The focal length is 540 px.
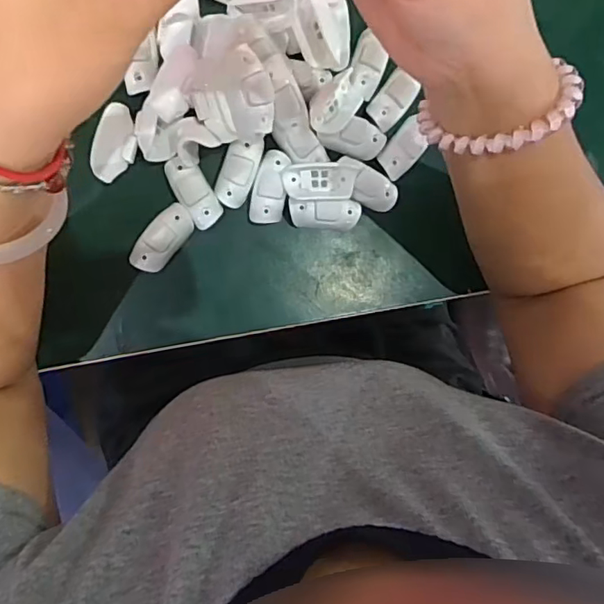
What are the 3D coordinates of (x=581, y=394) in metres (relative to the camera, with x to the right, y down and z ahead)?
(0.148, 0.049, 0.287)

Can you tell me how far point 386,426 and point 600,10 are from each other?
1.220 ft

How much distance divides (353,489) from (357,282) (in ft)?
0.627

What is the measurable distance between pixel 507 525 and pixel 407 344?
1.132ft

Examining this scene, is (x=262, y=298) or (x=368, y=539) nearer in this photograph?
(x=368, y=539)

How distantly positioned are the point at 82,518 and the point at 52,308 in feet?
0.576

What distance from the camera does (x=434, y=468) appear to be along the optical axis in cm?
26.9

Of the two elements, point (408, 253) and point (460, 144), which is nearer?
point (460, 144)

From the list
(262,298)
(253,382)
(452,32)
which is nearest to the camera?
(452,32)

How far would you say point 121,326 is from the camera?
1.291 feet

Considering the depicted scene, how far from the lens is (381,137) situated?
39.7 cm

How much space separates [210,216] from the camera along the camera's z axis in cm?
38.5

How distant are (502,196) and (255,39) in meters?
0.186

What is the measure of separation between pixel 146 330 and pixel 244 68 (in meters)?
0.195

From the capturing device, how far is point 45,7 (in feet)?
0.538

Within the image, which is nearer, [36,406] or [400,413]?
[400,413]

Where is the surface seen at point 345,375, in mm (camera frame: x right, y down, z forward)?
(27, 45, 330)

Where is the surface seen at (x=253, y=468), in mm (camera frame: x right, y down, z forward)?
(-24, 84, 271)

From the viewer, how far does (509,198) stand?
0.954 feet

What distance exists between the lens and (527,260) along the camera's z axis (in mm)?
327

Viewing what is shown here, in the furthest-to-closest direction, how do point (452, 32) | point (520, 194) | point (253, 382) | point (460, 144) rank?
point (253, 382) → point (520, 194) → point (460, 144) → point (452, 32)

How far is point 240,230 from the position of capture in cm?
40.7

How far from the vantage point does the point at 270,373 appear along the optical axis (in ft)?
1.109
